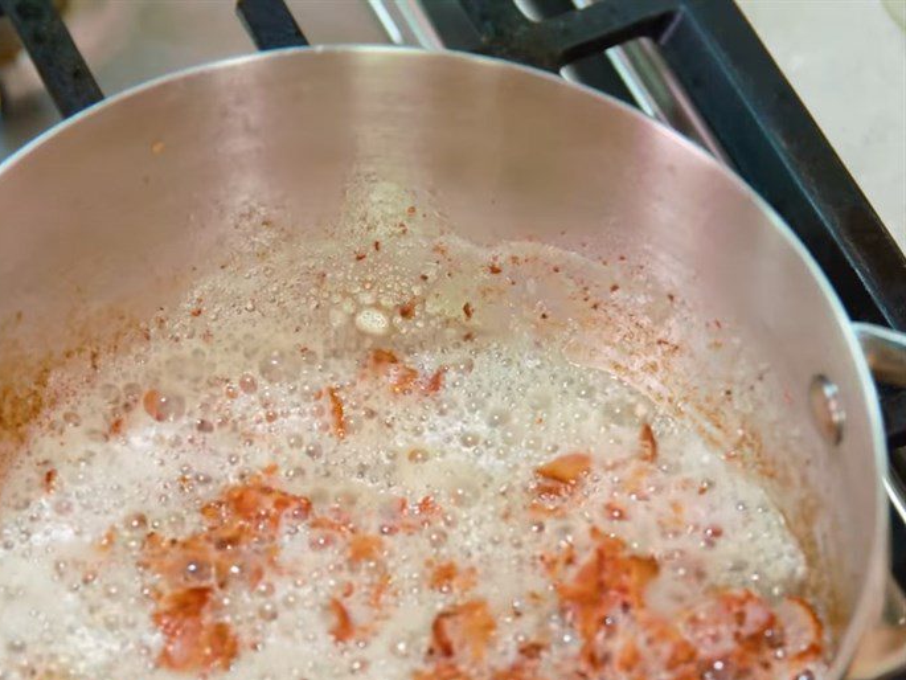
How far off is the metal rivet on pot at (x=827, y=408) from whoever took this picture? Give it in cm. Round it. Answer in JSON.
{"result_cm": 46}
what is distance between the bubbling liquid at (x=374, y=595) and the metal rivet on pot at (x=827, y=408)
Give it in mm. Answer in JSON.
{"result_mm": 104}
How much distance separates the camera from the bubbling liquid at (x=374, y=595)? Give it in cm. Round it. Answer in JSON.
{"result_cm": 49}
